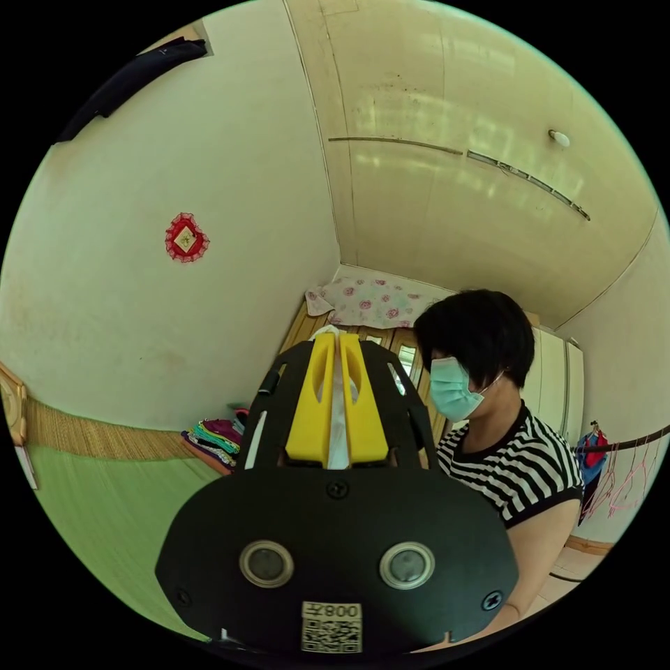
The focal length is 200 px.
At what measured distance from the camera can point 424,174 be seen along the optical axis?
5.554 feet

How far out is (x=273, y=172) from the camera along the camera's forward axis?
1.43 meters

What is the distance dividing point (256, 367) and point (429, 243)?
2.91 meters

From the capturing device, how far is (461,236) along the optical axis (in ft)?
7.10

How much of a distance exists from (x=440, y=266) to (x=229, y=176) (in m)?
3.01

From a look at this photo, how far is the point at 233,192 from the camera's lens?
1.18 m

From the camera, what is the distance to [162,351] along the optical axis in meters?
1.08

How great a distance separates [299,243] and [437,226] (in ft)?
6.12

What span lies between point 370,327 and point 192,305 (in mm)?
2046

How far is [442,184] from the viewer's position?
1.70 metres

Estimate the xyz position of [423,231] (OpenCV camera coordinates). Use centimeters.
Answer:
(122.3, -153.3, 238.9)

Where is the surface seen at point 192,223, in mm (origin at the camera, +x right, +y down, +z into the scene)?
(-1000, -806, 1005)

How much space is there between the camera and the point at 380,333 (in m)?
2.56

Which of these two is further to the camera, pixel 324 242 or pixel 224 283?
pixel 324 242

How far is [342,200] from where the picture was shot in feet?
8.19

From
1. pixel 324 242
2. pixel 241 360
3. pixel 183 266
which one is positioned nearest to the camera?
pixel 183 266

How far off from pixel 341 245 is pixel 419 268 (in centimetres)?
139.6

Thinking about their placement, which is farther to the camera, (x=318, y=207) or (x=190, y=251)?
(x=318, y=207)

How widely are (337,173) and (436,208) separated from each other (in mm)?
1402

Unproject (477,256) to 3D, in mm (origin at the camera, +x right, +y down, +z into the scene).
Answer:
(2039, -1205, 2271)

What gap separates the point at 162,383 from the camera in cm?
111.1

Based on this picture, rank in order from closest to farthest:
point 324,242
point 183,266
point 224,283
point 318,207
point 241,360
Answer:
point 183,266
point 224,283
point 241,360
point 318,207
point 324,242

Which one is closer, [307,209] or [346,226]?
[307,209]
